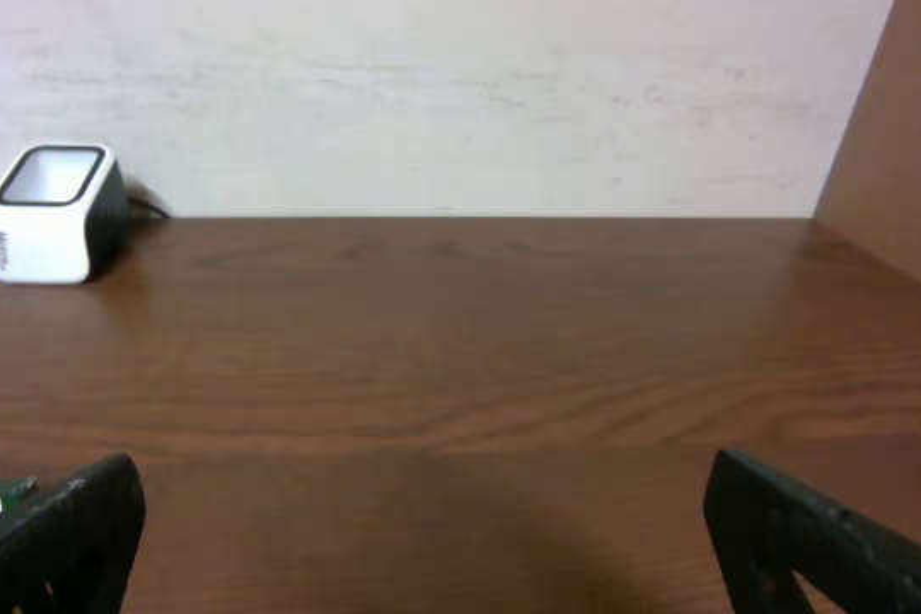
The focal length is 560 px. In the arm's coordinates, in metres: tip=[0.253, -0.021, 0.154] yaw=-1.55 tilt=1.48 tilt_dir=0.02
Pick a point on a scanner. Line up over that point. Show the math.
Scanner: pixel (46, 215)
Spot straight below the gripper: below the image
Error right in the image ≈ -0.285 m
Error up in the image ≈ 0.332 m
Image right, in the arm's axes = (cos(yaw), sin(yaw)) = (cos(-1.55), sin(-1.55)) = (0.021, -1.000)
Image up, in the arm's axes = (-sin(yaw), cos(yaw)) = (1.000, 0.021)
Move = error right · image right + error up · image up = -0.285 · (0.021, -1.000) + 0.332 · (1.000, 0.021) = (0.326, 0.292) m
Target = tip + move = (0.253, -0.021) + (0.326, 0.292) = (0.579, 0.271) m
Distance to move = √(0.326² + 0.292²) = 0.438 m
Lined up to begin with (within 0.02 m)? 0.438 ≥ 0.02, so no
